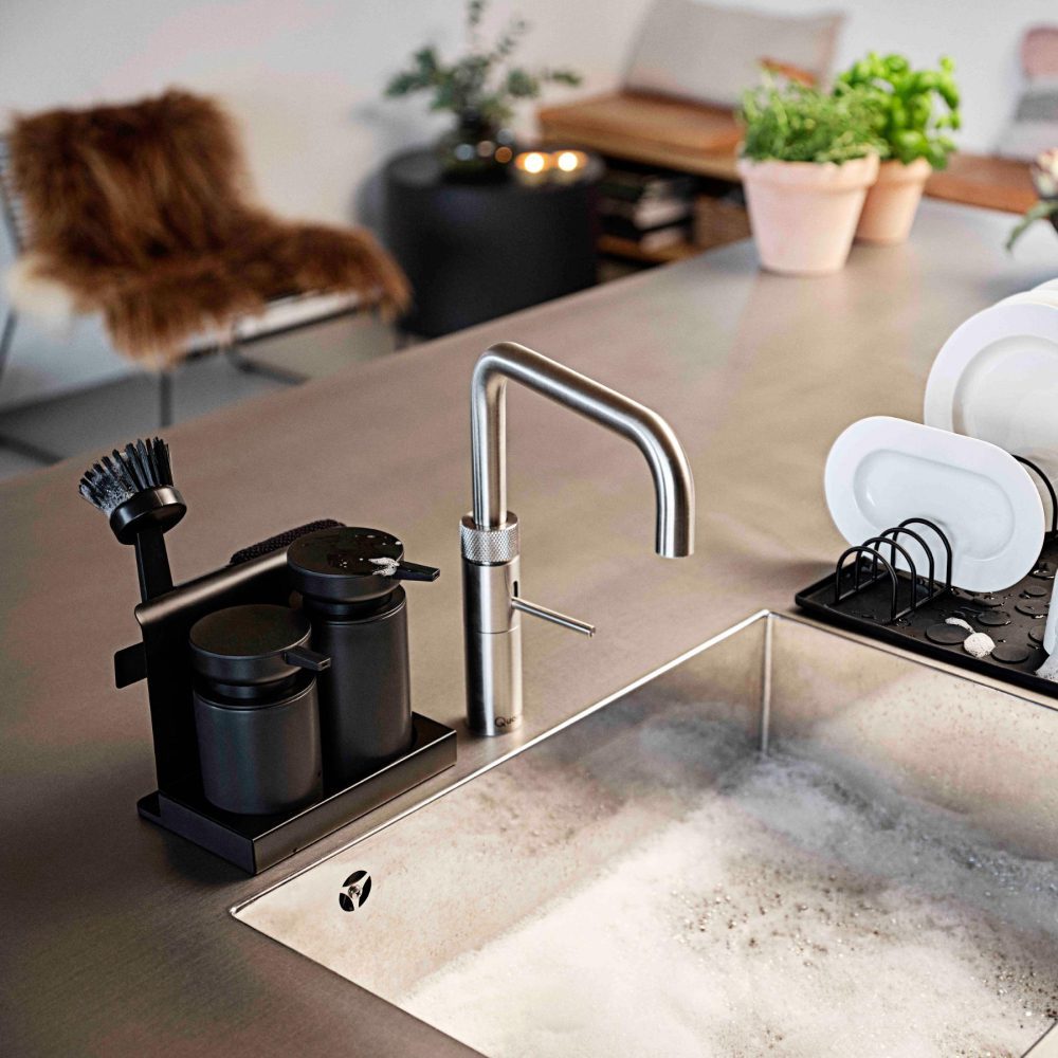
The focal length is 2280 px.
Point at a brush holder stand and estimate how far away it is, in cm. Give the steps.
Position in the image: (181, 728)
Endpoints: (162, 595), (321, 836)
Size in the image = √((321 - 162)² + (836 - 595)²) = 289 px
Real size ≈ 20.6 cm
Distance = focal length × real size / size in the image = 2280 × 20.6 / 289 = 162.5 cm
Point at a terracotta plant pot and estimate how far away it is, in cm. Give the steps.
Position in the image: (805, 211)
Endpoints: (754, 238), (877, 171)
Size in the image = √((877 - 754)² + (238 - 171)²) = 140 px
Real size ≈ 17.1 cm
Distance = focal length × real size / size in the image = 2280 × 17.1 / 140 = 278.5 cm
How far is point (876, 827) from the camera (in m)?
1.86
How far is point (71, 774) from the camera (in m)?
1.71
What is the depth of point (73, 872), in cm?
161.4
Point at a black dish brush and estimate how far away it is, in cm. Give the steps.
Position in the image: (138, 505)
Endpoints: (125, 445), (159, 594)
Size in the image = √((159 - 125)² + (594 - 445)²) = 153 px
Real size ≈ 10.7 cm
Distance = focal length × real size / size in the image = 2280 × 10.7 / 153 = 159.5 cm
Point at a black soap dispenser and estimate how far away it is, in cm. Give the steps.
Position in the image: (359, 644)
Endpoints: (350, 528), (367, 773)
Size in the image = √((367 - 350)² + (773 - 528)²) = 246 px
Real size ≈ 17.5 cm
Distance = focal length × real size / size in the image = 2280 × 17.5 / 246 = 162.2 cm
